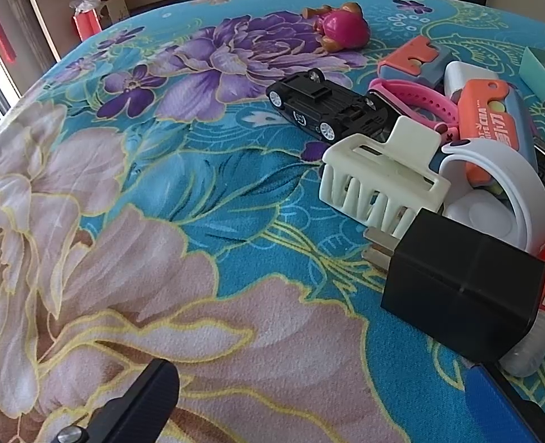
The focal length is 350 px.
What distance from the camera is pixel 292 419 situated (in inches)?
4.24

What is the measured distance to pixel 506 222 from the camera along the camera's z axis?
135mm

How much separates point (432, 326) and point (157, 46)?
0.372m

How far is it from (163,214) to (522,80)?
1.010 ft

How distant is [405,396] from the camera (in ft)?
0.348

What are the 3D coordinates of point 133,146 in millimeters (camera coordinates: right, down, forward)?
(-96, -52, 220)

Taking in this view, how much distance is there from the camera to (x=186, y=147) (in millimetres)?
211

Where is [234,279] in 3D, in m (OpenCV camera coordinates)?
(-0.017, 0.025, 0.147)

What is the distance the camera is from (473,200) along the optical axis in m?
0.146

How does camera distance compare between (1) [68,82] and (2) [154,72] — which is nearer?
(2) [154,72]

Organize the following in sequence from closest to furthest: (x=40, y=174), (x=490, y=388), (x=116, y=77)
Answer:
(x=490, y=388)
(x=40, y=174)
(x=116, y=77)

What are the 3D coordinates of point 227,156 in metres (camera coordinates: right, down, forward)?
(-0.026, -0.038, 0.197)

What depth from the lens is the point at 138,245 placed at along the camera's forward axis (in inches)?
6.57

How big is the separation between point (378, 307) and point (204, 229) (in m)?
0.089

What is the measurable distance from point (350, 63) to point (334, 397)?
0.239 metres

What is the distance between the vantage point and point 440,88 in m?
0.220

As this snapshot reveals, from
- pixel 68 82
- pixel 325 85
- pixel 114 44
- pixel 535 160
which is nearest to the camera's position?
pixel 535 160

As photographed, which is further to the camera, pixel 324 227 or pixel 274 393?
pixel 324 227

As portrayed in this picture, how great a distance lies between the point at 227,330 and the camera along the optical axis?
133mm

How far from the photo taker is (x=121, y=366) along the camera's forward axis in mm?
130

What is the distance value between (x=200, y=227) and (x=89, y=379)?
9.0 cm

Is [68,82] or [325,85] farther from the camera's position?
[68,82]

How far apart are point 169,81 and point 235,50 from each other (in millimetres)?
67
